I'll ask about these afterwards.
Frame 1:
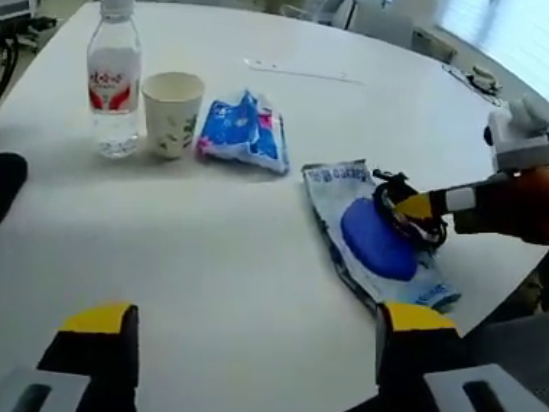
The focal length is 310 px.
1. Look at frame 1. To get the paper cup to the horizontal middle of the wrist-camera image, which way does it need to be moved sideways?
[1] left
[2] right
[2]
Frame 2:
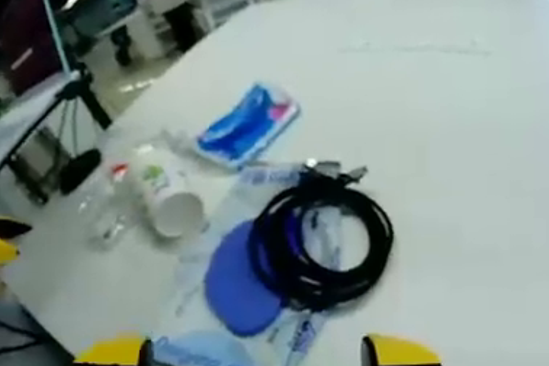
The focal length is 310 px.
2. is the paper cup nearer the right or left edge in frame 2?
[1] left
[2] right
[1]
